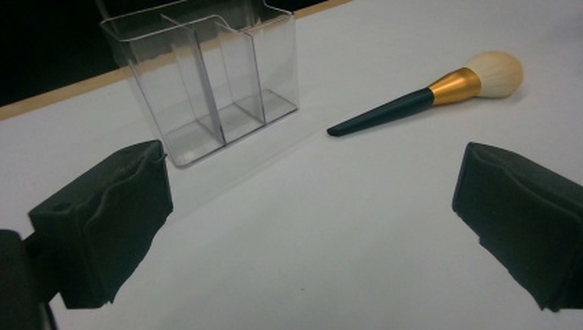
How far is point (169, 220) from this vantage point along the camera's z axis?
195 millimetres

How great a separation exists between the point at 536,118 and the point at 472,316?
0.20 meters

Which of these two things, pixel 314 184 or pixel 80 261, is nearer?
pixel 80 261

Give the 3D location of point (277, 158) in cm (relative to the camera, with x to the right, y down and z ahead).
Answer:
(-1.2, -0.5, 23.4)

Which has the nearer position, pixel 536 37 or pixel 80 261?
pixel 80 261

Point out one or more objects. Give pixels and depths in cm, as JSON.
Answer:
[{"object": "organizer", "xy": [206, 83], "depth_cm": 20.9}]

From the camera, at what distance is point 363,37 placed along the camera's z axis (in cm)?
41.8

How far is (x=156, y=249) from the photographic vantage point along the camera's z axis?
179mm

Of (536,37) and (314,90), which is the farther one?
(536,37)

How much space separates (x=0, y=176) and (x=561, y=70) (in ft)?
1.74

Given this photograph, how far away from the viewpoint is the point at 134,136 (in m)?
0.28

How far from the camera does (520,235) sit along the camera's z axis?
2.64 inches

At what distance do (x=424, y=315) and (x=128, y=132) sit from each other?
0.28m

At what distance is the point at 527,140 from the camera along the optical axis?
22.8 cm

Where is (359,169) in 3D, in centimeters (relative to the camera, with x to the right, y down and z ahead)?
(4.9, 0.3, 21.8)

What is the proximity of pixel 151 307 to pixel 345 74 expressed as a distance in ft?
0.94

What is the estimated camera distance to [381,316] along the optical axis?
141 millimetres

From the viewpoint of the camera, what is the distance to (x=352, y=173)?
21.5 cm
